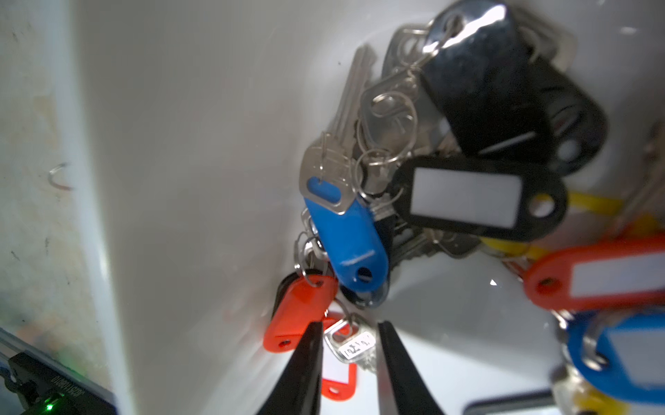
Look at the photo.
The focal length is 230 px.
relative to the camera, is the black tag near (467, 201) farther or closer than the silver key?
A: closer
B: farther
A: closer
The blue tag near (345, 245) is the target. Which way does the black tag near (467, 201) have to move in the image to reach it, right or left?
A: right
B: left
B: left
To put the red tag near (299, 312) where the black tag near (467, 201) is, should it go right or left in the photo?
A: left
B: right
B: right
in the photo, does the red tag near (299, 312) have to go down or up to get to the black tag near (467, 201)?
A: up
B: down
A: up
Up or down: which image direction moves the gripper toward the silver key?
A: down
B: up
A: down
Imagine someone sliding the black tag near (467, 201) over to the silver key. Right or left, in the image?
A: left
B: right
A: left
